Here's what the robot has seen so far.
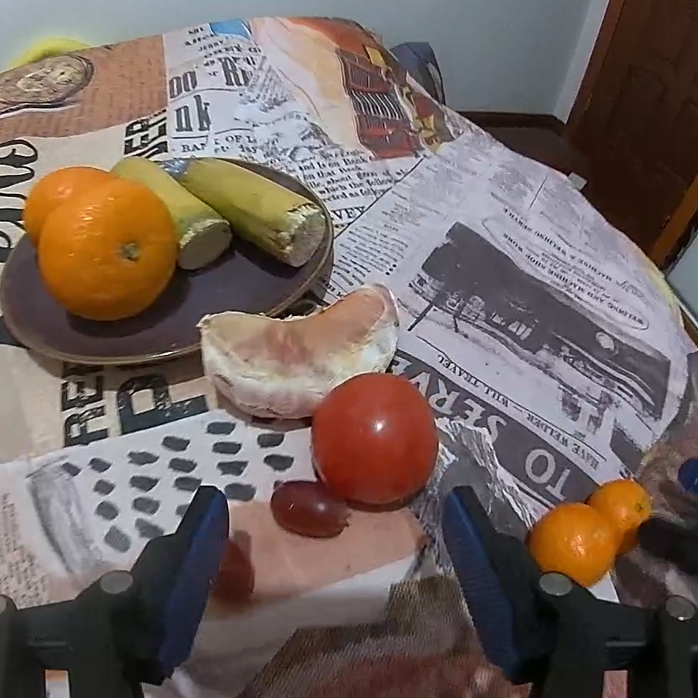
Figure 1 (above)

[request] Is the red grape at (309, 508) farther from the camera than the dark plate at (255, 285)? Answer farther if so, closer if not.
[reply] closer
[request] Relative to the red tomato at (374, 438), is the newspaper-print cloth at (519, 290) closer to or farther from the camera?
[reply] farther
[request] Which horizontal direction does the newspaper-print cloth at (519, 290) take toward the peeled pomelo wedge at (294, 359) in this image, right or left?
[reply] left
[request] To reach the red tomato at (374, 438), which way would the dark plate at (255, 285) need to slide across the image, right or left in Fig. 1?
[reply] right
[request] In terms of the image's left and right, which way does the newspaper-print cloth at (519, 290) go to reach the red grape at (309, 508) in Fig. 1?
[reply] left
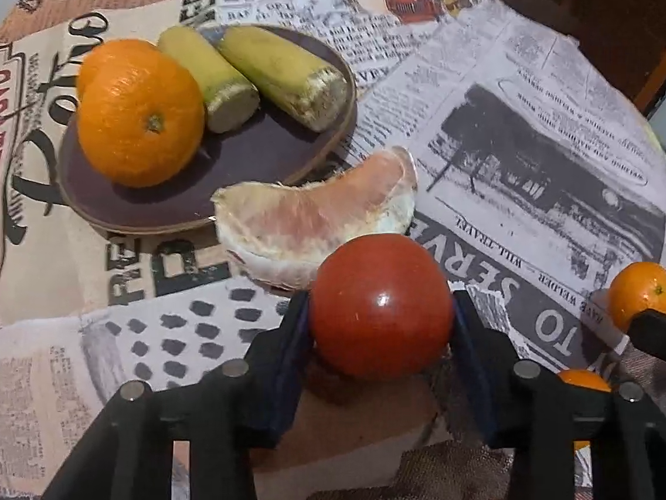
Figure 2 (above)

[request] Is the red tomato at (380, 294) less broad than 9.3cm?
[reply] yes
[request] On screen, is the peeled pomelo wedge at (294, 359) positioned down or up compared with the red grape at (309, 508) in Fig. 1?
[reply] up
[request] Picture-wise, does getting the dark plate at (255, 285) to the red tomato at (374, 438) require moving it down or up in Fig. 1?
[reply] down
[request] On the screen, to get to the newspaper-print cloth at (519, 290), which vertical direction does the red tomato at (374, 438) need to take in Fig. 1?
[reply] up
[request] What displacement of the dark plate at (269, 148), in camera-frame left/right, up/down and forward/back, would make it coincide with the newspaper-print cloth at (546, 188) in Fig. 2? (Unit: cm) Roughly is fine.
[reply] 16cm to the right, 2cm down, 1cm forward
